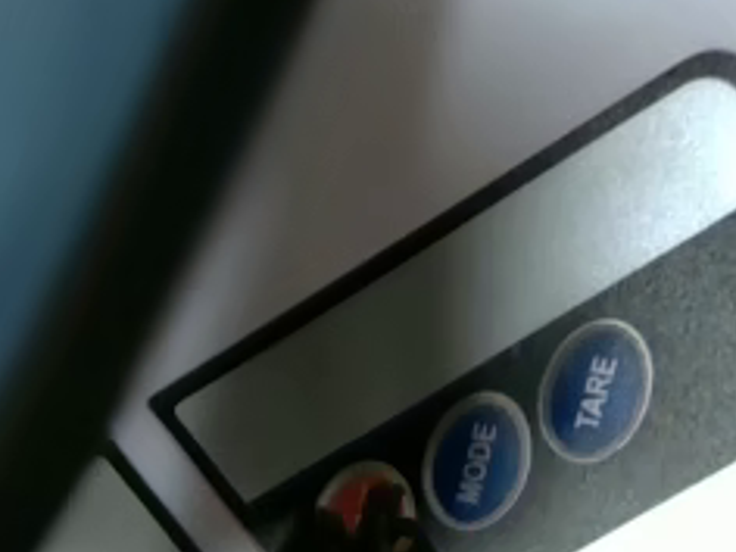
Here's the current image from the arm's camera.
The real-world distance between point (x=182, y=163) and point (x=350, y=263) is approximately 0.02 metres.
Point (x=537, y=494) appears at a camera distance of 0.11 metres.
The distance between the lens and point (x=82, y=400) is 0.11 metres.
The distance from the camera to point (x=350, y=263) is 0.10 metres.
